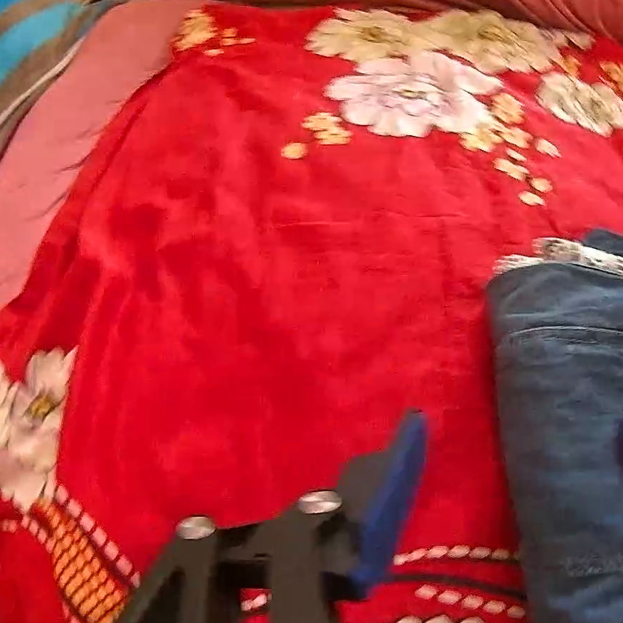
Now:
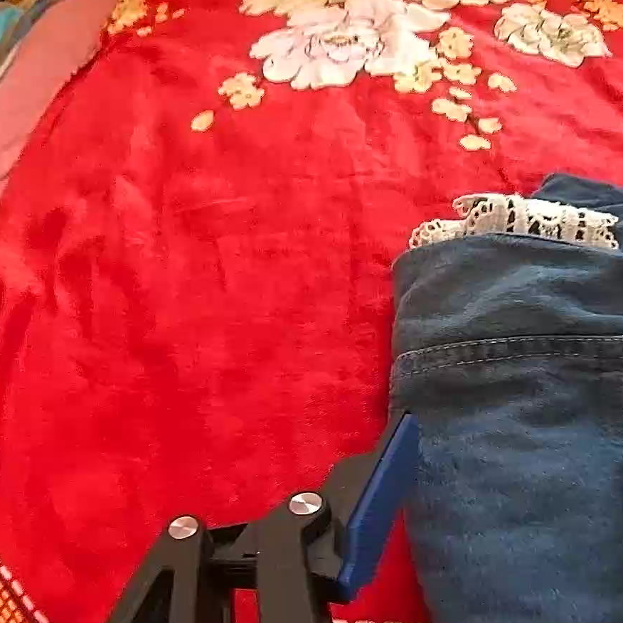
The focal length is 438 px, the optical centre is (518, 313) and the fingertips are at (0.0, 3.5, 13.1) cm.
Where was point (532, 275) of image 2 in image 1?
[597, 294]
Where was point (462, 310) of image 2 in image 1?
[552, 309]
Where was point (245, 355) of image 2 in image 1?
[359, 345]
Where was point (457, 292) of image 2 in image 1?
[547, 298]
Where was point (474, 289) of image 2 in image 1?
[559, 297]
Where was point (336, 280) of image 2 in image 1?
[432, 295]
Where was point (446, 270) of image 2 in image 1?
[539, 283]
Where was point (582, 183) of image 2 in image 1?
[616, 236]
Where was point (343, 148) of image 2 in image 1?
[427, 192]
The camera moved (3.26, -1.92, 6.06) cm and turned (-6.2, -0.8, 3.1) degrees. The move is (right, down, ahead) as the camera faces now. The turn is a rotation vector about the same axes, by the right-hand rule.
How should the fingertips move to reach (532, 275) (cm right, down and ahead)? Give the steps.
Same point in image 1: (597, 294)
Lens distortion: small
With the camera's turn undone = (597, 294) rotated by (6.2, 0.8, -3.1) degrees = (602, 242)
Shift in x = 602 - 532 = 70 px
Pixels from centre = 602 - 518 = 84 px
Depth = (focal length * move right - pixels from centre * move ahead) / shift = (438 * 3.26 - 84 * 6.06) / 70 = (1427.88 - 509.04) / 70 = 918.84 / 70 = 13.1 cm
Right of the camera = (x - centre x) * depth / focal length = (532 - 518) * 13.1 / 438 = 0.4 cm
Down from the camera = (y - centre y) * depth / focal length = (275 - 313) * 13.1 / 438 = -1.1 cm
Offset = (right, down, depth) - fingertips = (0.4, -1.1, 13.1) - (0.0, 3.5, 13.1) = (0.4, -4.6, 0.0) cm
If I closed now, would that point be between the fingertips? no
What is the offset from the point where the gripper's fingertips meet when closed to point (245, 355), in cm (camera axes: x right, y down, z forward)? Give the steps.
Same point in image 1: (359, 345)
Lens distortion: too large to triangulate
Estimated depth ≈ 14.8 cm
Right of the camera ≈ -10.8 cm
Down from the camera ≈ 1.7 cm
Offset = (right, down, depth) - fingertips = (-10.8, 1.7, 14.8) - (0.0, 3.5, 13.1) = (-10.8, -1.8, 1.7) cm
If I closed now, would that point be between the fingertips? no
